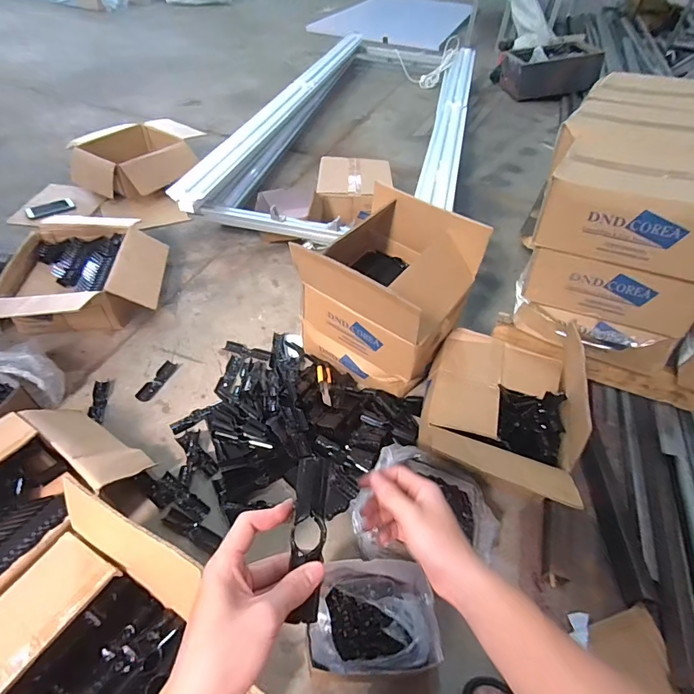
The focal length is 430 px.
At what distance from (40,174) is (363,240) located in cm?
162.4

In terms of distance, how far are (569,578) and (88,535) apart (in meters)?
0.83

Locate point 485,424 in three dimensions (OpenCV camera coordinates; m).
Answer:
(0.285, 0.159, 0.875)

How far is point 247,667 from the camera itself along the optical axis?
10.96 inches

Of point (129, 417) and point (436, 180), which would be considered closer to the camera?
point (129, 417)

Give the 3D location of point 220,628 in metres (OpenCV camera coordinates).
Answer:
(-0.087, 0.193, 0.293)

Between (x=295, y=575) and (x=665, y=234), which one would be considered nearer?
(x=295, y=575)

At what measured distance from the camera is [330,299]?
922 mm

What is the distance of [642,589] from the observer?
76.8 centimetres

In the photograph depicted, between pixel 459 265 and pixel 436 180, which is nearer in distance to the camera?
pixel 459 265

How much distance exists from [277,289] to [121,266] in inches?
16.98

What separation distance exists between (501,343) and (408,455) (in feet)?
1.32

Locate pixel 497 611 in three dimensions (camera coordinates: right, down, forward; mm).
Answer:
(133, 234, 376)

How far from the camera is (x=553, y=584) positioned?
78.8cm

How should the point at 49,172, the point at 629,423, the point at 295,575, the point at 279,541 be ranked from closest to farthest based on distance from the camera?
the point at 295,575 → the point at 279,541 → the point at 629,423 → the point at 49,172

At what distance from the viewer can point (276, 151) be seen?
6.175 ft

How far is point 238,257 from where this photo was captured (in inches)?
54.49

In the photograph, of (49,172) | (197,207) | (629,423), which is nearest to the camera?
(629,423)

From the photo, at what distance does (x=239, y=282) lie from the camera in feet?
4.35

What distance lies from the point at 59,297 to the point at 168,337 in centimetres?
27.0

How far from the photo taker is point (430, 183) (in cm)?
143.1

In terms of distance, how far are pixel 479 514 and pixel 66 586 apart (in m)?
0.69

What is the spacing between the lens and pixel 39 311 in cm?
103.7
